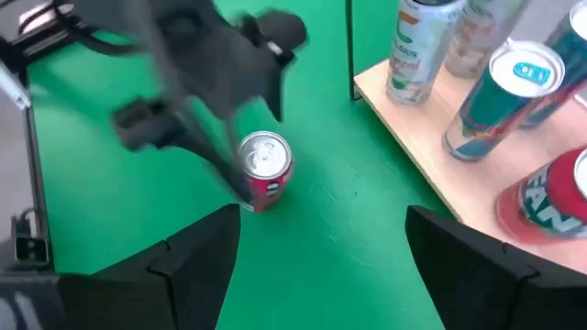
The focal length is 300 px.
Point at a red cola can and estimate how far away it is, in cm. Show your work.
Location: (266, 159)
Opposite edges: (246, 173), (292, 167)
Size in the image = √((292 − 246)² + (173 − 167)²) = 46 px
Actual size ≈ 4.9 cm
Distance = focal length × actual size ÷ size in the image = 300 × 4.9 ÷ 46 = 32.0 cm
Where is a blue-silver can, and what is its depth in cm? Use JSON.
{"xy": [567, 39], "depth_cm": 24.7}
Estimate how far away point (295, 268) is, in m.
0.38
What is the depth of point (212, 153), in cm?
27.9
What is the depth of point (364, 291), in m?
0.36
